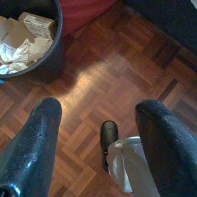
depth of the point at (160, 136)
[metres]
0.074 metres
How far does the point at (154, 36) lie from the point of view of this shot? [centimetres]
70.2 centimetres
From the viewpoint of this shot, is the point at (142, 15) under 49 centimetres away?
no
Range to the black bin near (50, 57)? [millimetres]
435 millimetres
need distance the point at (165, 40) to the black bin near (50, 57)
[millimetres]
503 millimetres
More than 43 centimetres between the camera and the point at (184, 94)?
yes
